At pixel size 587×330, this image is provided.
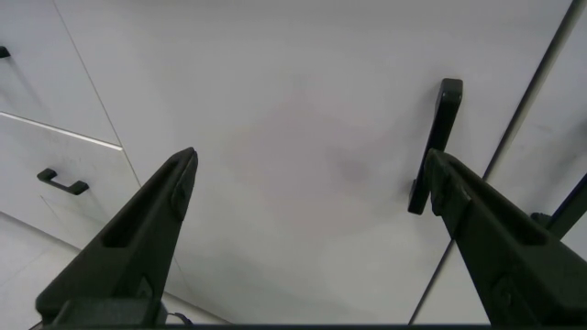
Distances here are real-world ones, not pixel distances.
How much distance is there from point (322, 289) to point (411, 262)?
0.139 meters

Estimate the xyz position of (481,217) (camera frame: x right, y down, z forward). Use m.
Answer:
(0.055, 0.016, 0.086)

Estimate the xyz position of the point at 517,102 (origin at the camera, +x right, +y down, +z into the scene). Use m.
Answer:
(0.129, -0.035, 0.167)

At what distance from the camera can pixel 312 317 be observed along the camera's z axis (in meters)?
0.435

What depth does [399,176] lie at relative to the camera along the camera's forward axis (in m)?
0.229

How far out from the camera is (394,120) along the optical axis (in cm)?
20.6

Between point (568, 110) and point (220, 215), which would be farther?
point (220, 215)

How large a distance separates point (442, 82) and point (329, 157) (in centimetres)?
10.4

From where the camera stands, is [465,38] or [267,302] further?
[267,302]

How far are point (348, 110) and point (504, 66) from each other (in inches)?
3.73

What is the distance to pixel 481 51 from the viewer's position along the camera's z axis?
0.161 m

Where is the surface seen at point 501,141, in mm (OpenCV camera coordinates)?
(132, -14, 185)

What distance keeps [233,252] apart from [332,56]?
326 mm

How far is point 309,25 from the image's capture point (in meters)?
0.196

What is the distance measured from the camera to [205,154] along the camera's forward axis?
328 mm

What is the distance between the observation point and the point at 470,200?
9.1 cm

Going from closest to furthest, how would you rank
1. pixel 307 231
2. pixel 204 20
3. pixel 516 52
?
pixel 516 52 < pixel 204 20 < pixel 307 231

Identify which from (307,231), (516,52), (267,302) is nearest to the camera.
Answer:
(516,52)

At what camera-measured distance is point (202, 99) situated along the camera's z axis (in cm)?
27.8

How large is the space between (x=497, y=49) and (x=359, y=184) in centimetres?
13.4

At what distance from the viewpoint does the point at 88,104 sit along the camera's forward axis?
14.41 inches

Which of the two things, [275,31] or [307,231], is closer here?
[275,31]

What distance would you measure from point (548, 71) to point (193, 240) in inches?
18.30
